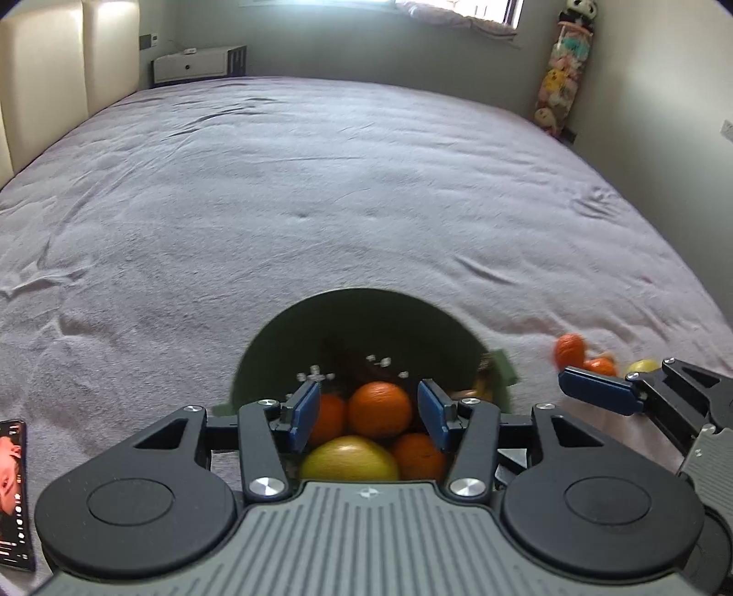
pixel (x=632, y=290) depth ... 48.2 centimetres
range to the yellow fruit seen at (x=351, y=459) ... 20.8 centimetres
closer to viewer pixel (x=342, y=440) vs pixel (x=123, y=288) ... pixel (x=342, y=440)
